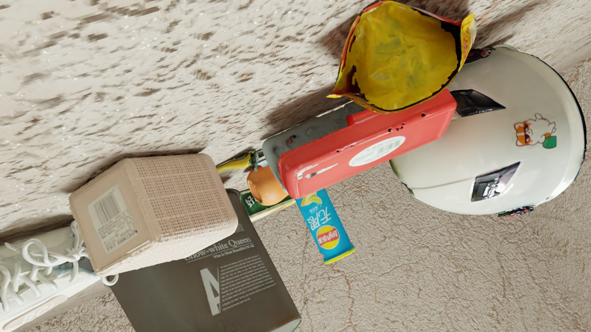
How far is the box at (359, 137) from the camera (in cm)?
47.7
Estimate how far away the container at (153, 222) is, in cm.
38.9
